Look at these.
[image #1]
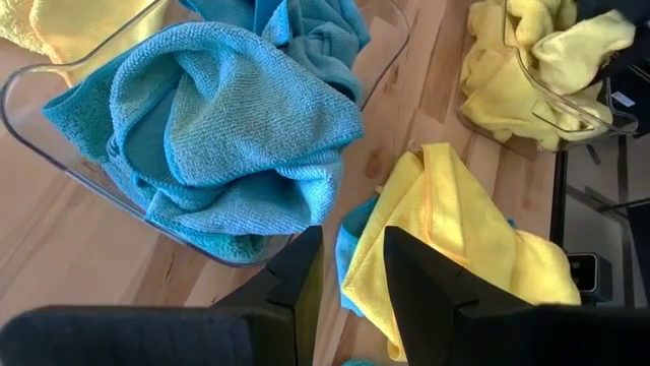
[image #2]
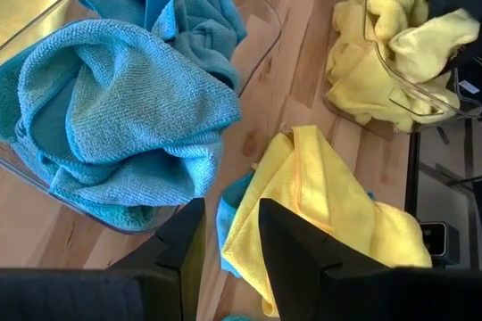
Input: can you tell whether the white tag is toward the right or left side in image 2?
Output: Right
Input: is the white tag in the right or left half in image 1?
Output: Right
